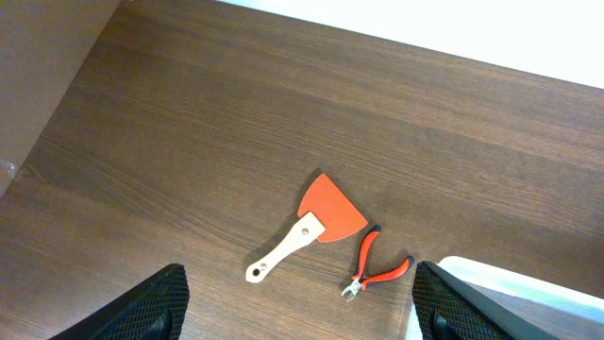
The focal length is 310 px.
Hey, can you tell whether the gripper is left or right of the scraper in this picture?
=> left
Is the direct distance between the wooden handle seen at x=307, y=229 and the gripper's fingertips at most 32 inches? Answer yes or no.
=> yes
